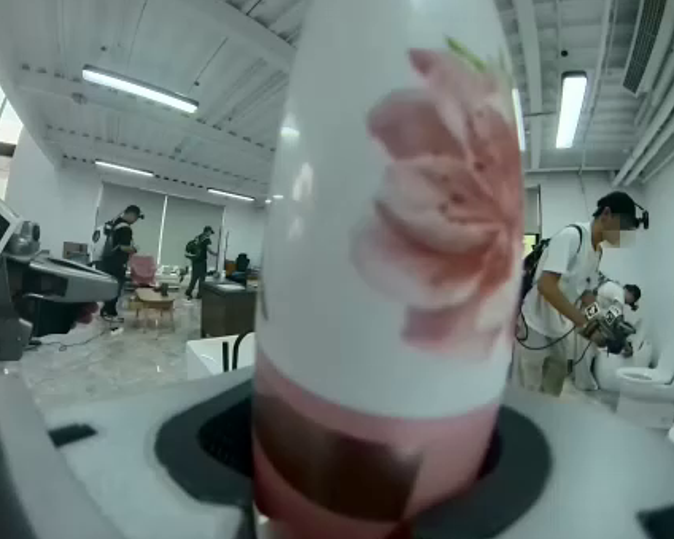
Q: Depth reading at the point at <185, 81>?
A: 180 cm
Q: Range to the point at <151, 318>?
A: 330 cm
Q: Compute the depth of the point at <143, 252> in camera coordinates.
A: 506 cm
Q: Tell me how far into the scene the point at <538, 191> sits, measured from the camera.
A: 267 cm
